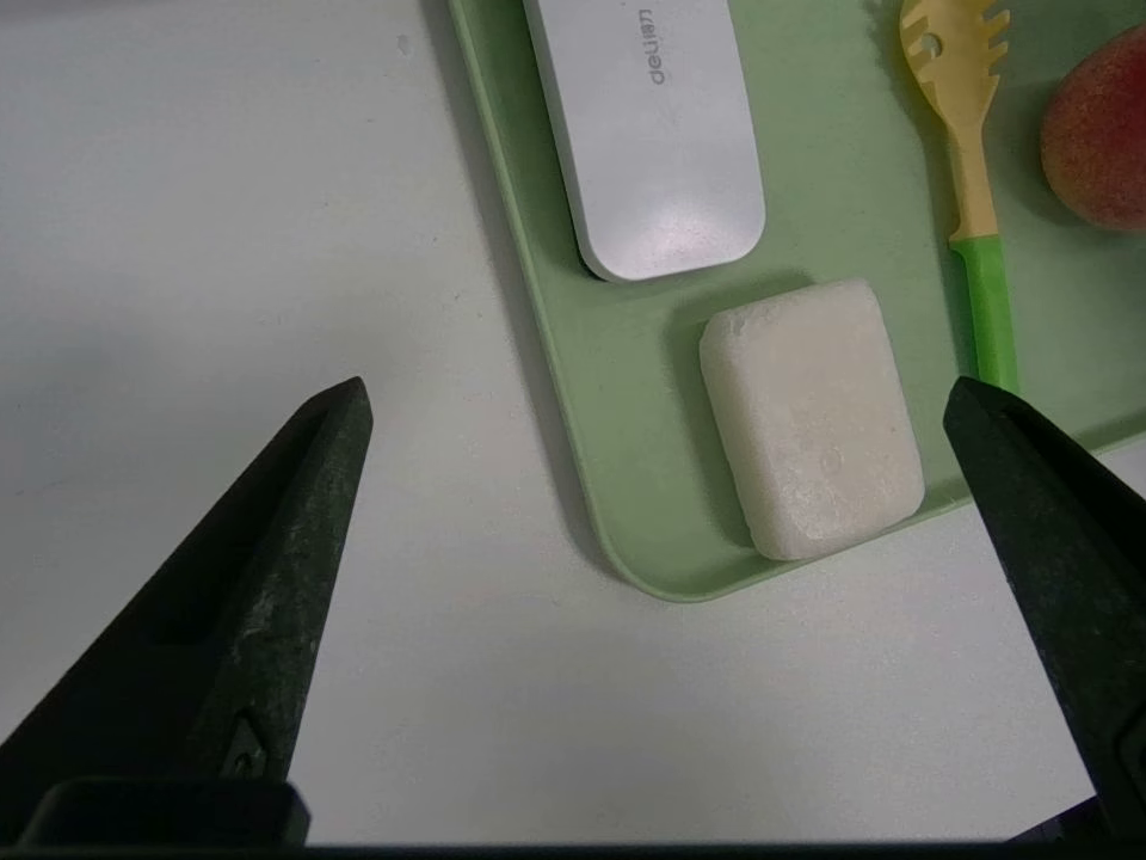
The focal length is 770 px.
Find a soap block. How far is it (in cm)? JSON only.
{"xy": [801, 374], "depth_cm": 24.9}
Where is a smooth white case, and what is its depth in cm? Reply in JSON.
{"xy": [641, 75], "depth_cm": 23.1}
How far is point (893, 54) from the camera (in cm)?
29.0
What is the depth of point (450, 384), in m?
0.251
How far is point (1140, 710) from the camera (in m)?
0.078
